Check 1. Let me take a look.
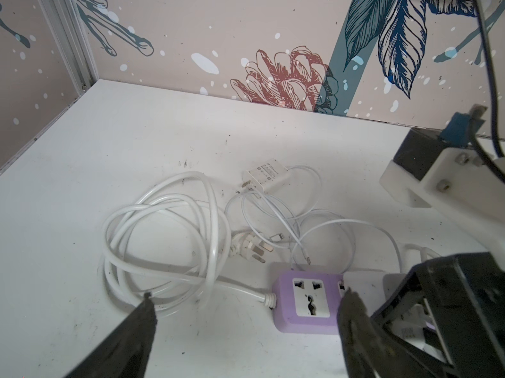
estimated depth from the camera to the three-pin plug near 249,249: 27.0 centimeters
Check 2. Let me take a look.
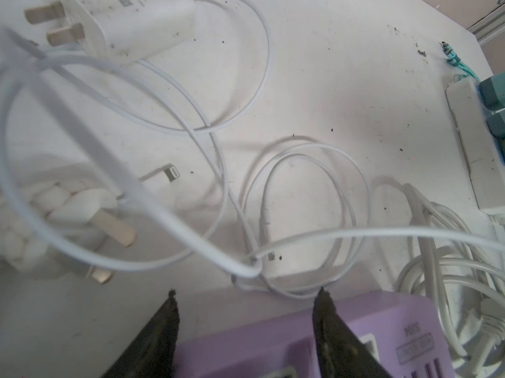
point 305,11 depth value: 22.1 centimeters
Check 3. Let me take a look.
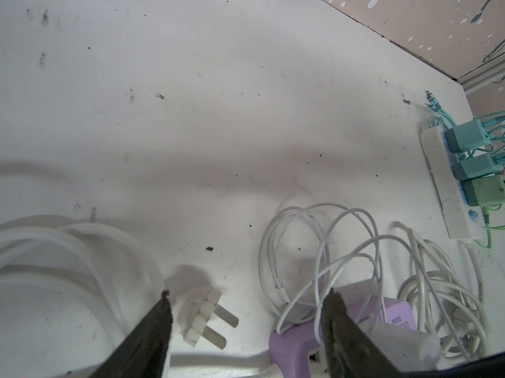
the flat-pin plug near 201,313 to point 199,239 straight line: 5.1 centimeters
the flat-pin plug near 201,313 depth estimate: 16.3 centimeters
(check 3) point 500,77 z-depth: 60.7 centimeters
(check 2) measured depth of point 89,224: 7.9 centimeters
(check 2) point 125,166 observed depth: 10.6 centimeters
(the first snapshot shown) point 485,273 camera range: 10.7 centimeters
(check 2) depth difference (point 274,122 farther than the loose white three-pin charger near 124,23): 6.3 centimeters
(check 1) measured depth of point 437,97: 54.7 centimeters
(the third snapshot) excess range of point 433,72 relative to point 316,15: 19.0 centimeters
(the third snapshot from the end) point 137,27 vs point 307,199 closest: point 307,199
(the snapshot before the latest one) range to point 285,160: 15.6 centimeters
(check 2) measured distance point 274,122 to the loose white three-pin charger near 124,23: 10.3 centimeters
